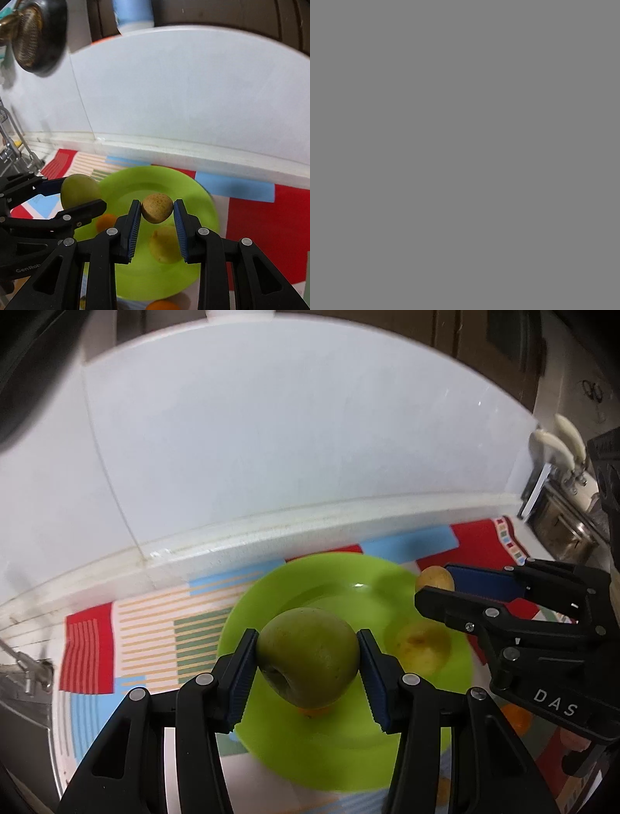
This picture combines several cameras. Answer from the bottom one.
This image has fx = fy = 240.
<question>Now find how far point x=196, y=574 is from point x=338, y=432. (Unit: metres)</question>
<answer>Approx. 0.194 metres.</answer>
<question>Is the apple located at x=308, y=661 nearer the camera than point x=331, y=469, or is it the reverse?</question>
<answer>The apple located at x=308, y=661.</answer>
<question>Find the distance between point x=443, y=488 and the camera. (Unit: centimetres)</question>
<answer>Approx. 28.0 centimetres.</answer>
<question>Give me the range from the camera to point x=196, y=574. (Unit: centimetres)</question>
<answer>Approx. 22.5 centimetres.</answer>
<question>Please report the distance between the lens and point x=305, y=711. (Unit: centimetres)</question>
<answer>Approx. 15.1 centimetres.</answer>
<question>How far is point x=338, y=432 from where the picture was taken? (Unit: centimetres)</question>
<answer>Approx. 18.4 centimetres.</answer>
